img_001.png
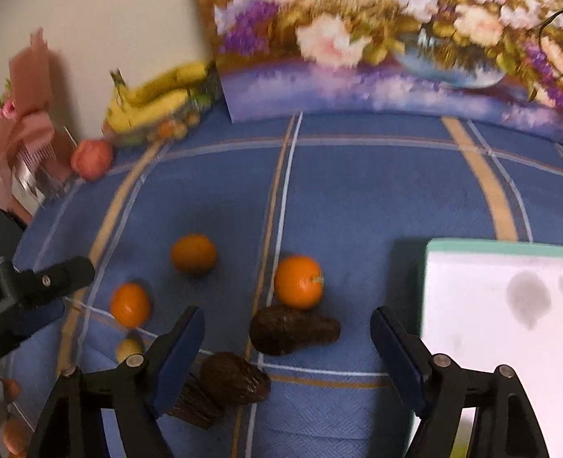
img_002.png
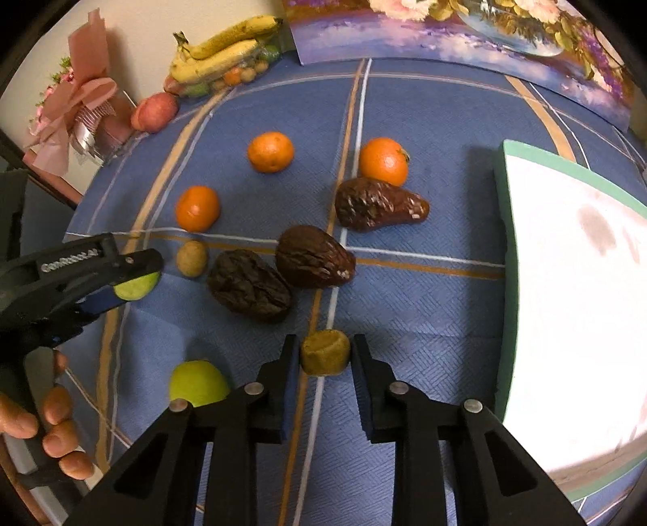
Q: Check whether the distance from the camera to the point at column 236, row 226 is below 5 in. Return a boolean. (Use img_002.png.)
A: false
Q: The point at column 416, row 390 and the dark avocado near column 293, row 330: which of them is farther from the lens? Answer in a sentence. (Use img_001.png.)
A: The dark avocado near column 293, row 330 is more distant.
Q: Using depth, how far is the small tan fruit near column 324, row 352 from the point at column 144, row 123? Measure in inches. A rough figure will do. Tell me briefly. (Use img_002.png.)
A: Estimated: 18 in.
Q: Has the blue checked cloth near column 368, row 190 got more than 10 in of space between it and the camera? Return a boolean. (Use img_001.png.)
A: false
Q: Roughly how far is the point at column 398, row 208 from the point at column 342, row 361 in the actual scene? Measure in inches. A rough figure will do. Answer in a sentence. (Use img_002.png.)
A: I get 3 in.
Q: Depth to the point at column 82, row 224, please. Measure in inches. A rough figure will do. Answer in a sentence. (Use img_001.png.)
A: It's about 11 in away.
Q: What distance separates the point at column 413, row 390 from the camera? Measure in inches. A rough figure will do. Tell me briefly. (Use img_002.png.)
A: Maybe 3 in.
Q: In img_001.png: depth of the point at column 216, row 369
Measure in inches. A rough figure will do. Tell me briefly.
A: 5 in, roughly.
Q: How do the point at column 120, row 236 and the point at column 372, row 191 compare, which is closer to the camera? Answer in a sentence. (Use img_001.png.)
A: The point at column 372, row 191 is closer to the camera.
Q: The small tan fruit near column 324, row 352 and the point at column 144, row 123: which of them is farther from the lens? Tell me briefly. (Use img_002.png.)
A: Probably the point at column 144, row 123.
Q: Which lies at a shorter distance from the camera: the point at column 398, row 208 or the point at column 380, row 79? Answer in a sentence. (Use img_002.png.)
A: That's the point at column 398, row 208.
